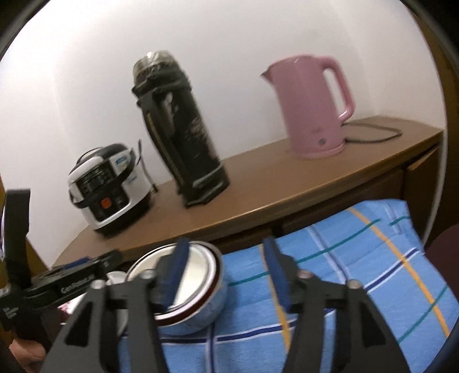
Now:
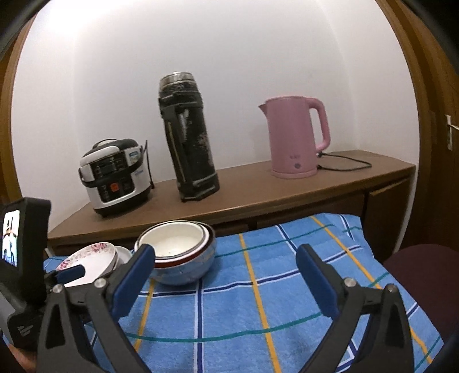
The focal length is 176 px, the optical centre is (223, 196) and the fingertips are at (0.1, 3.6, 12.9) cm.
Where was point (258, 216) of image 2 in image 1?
[282, 217]
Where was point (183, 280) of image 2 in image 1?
[189, 330]
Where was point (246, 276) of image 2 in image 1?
[272, 316]
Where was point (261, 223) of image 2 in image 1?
[288, 226]
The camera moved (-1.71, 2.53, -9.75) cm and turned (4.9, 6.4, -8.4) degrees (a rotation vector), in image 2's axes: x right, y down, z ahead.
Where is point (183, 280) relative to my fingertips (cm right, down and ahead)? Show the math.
Same point in image 1: (189, 330)
Lens distortion: too large to triangulate
Depth ≈ 21.2 cm
Right of the camera ≈ -5.5 cm
Down from the camera ≈ 11.2 cm
From the fingertips = (right, down, depth) - fingertips = (-5.5, 11.2, 21.2) - (0.1, 3.6, 12.9) = (-5.6, 7.6, 8.3) cm
If I closed now, would that point be between the fingertips? no
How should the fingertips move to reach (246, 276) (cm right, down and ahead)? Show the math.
Same point in image 1: (272, 316)
Lens distortion: too large to triangulate
Depth ≈ 23.5 cm
Right of the camera ≈ 3.2 cm
Down from the camera ≈ 11.6 cm
From the fingertips = (right, down, depth) - fingertips = (3.2, 11.6, 23.5) - (0.1, 3.6, 12.9) = (3.1, 8.0, 10.6) cm
If I closed now, would that point be between the fingertips? no
